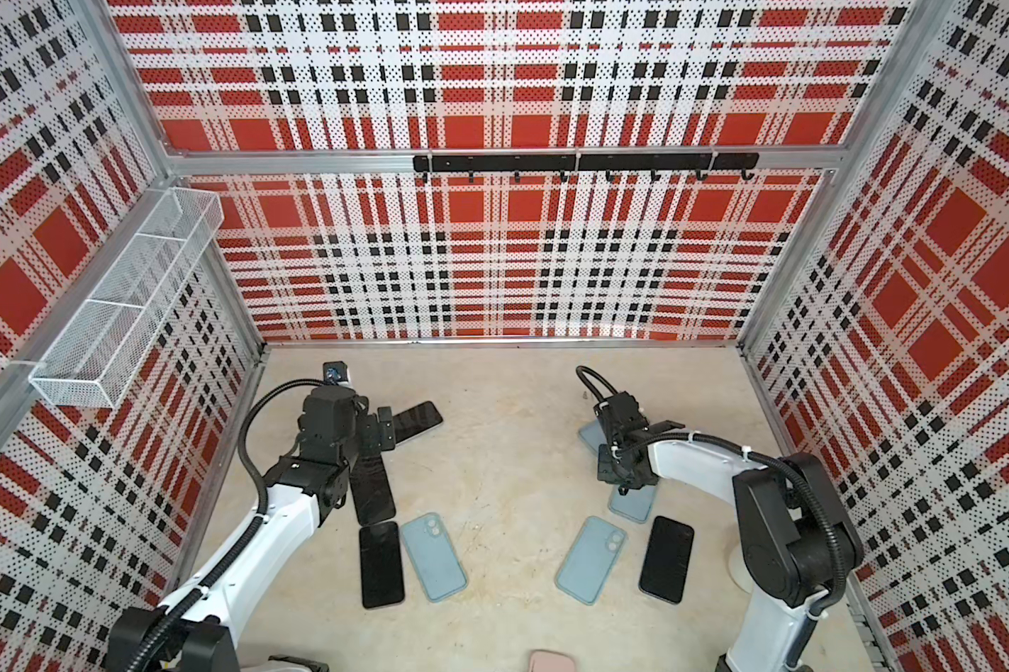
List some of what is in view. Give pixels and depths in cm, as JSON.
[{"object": "white wire basket", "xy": [82, 365], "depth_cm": 68.7}, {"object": "black hook rail", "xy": [464, 162], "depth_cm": 89.4}]
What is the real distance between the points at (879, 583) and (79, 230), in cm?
136.8
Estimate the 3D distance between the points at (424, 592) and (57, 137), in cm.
84.4
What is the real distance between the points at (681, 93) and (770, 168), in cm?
23.8
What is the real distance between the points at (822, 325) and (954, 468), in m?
0.363
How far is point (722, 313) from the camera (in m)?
1.213
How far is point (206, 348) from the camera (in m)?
1.071
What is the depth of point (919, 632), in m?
0.798
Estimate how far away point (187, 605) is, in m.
0.436
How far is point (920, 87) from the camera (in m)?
0.787
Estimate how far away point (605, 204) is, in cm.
101.2
